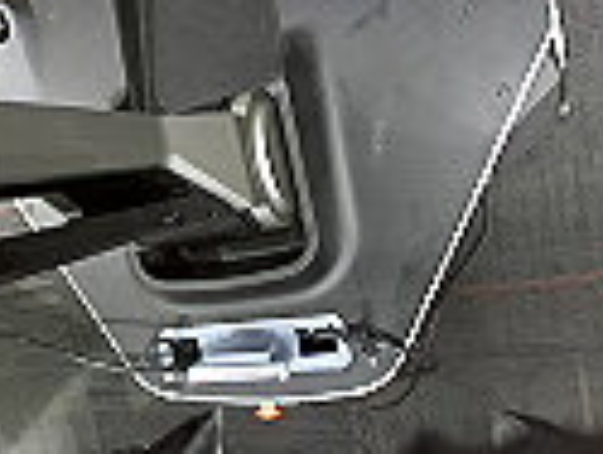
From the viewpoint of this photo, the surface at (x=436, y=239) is 385 millimeters away.
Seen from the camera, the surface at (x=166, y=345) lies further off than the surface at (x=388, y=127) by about 96 millimeters.
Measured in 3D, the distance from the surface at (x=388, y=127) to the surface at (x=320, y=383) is 258 millimeters.
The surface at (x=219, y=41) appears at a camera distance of 471 millimeters.
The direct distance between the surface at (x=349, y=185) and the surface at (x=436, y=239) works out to 93 millimeters.
